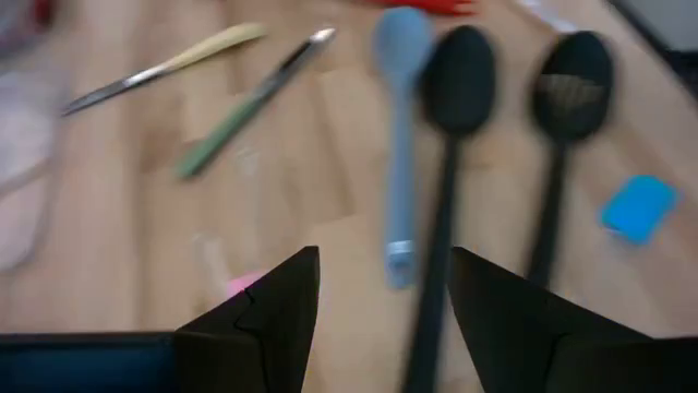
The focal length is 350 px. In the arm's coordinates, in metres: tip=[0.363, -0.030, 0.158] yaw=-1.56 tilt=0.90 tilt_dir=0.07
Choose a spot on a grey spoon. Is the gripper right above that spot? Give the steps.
Grey spoon: pixel (400, 109)
Where the gripper would land: (384, 343)
Offset right in the picture ≈ 0.023 m
Offset up in the picture ≈ 0.188 m
Picture right, in the arm's axes = (cos(yaw), sin(yaw)) = (cos(-1.56), sin(-1.56)) = (0.011, -1.000)
Picture up, in the arm's axes = (-sin(yaw), cos(yaw)) = (1.000, 0.011)
Move = offset right × picture right + offset up × picture up = 0.023 × (0.011, -1.000) + 0.188 × (1.000, 0.011) = (0.188, -0.021) m
New position = tip + move = (0.363, -0.030) + (0.188, -0.021) = (0.551, -0.051) m
Distance to move = √(0.188² + (-0.021)²) = 0.189 m
Lined up (within 0.02 m)? 0.189 ≥ 0.02, so no
